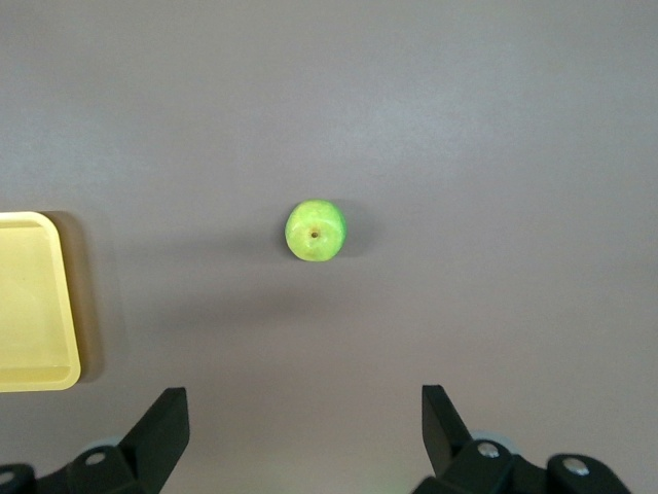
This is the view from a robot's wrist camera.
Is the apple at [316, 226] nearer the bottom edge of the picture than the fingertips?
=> no
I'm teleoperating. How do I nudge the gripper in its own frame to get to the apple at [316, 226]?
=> left: 0.005 metres, then up: 0.048 metres, then forward: 0.339 metres
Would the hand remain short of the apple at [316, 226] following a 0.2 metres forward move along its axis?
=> yes
